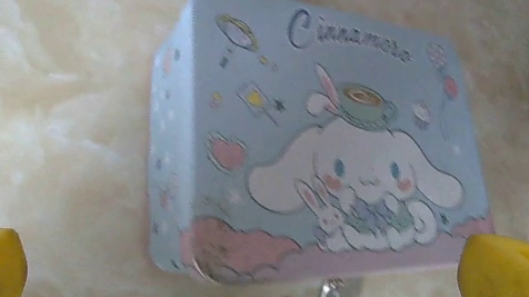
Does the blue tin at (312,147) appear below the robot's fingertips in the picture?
No.

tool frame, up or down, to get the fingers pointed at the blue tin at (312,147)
You'd move down.

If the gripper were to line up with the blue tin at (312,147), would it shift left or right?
The answer is right.

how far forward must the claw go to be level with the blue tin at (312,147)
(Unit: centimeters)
The blue tin at (312,147) is 9.8 cm ahead.

